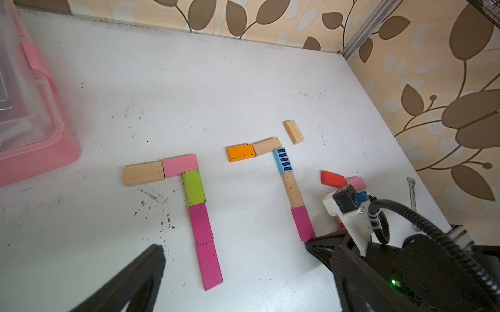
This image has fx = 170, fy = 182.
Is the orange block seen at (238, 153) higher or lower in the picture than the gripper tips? higher
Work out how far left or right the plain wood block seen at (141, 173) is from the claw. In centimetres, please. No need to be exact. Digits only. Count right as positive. -18
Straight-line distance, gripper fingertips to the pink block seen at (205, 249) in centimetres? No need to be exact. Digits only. 22
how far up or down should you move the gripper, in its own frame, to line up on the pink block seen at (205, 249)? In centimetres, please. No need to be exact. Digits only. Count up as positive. -17
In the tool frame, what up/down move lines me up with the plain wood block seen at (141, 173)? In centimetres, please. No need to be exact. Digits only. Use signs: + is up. -7
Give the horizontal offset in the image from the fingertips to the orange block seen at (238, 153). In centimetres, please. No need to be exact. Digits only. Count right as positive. -2
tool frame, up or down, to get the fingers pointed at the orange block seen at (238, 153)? down
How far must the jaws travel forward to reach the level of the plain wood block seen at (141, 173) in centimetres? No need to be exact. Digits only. 19
